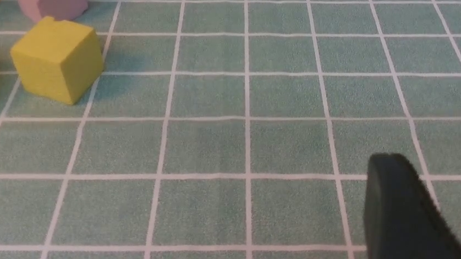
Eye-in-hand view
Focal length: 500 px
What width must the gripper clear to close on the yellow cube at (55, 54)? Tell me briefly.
About 5.5 centimetres across.

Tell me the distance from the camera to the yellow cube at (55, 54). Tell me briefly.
Close to 28.9 centimetres.

